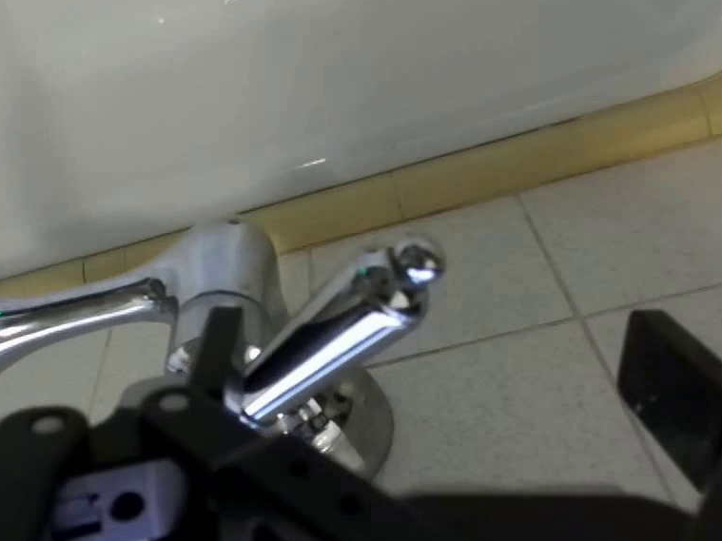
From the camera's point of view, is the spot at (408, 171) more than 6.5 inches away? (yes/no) yes
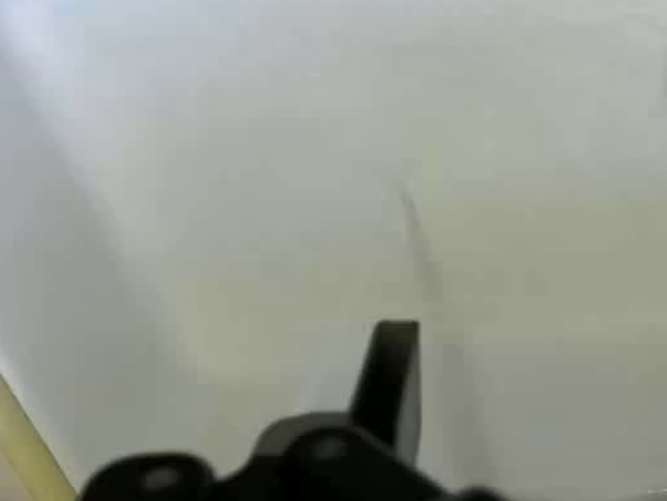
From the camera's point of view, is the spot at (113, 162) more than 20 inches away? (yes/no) yes
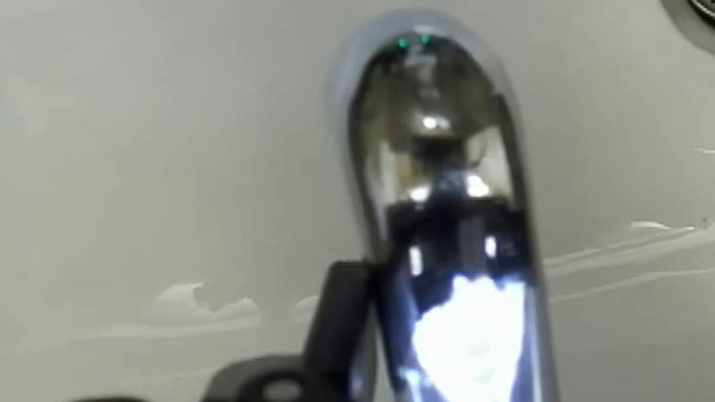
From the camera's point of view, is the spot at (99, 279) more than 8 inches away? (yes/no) yes
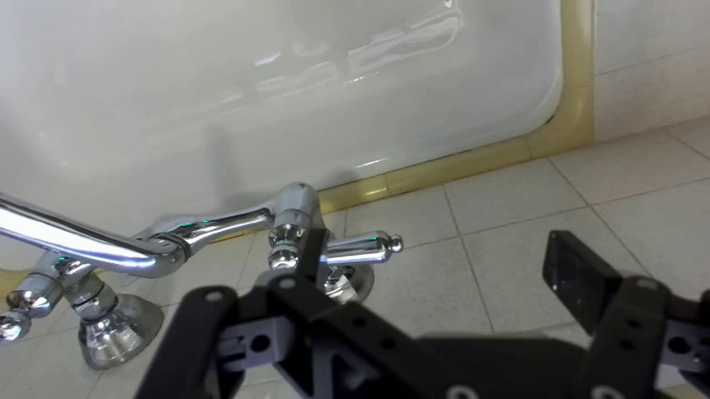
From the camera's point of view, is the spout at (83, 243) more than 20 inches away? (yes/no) no
